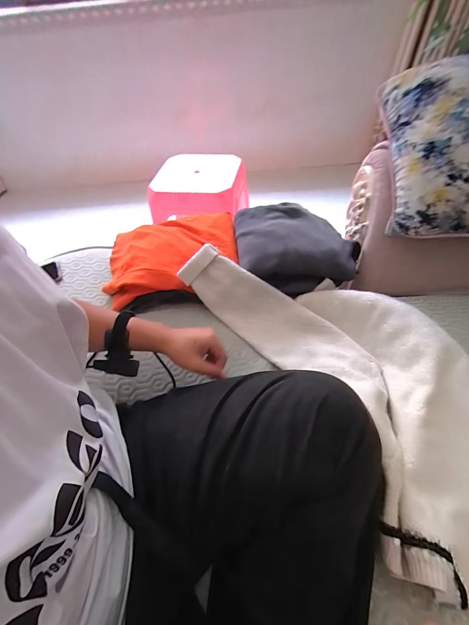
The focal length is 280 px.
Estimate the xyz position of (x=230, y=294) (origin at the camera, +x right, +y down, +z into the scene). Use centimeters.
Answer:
(-0.9, -3.9, 60.3)

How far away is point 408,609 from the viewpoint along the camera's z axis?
0.345 metres

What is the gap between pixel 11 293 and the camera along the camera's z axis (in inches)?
8.48

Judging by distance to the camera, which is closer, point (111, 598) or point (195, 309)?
point (111, 598)

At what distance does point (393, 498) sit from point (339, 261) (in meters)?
0.419

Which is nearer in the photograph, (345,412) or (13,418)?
(13,418)

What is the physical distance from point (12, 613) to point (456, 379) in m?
0.573

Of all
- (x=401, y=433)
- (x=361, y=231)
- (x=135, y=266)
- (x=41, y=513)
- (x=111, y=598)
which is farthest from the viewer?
(x=361, y=231)

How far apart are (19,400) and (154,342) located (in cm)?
26.7

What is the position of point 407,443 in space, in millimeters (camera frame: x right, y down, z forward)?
(248, 187, 401)

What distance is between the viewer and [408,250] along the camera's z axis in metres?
0.635

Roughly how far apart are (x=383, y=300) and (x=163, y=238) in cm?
49.3

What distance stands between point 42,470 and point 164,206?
0.917 m

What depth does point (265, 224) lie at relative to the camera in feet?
2.113

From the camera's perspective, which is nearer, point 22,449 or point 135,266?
point 22,449

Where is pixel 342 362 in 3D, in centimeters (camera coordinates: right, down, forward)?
(19.1, 8.9, 49.6)

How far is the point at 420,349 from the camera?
48.4 centimetres

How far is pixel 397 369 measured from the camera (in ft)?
1.635

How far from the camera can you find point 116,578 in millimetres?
294

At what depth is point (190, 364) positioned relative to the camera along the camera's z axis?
46.2cm

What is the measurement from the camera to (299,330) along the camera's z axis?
569 mm

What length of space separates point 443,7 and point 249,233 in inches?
58.65

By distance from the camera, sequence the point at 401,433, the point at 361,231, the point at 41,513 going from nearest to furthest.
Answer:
1. the point at 41,513
2. the point at 401,433
3. the point at 361,231
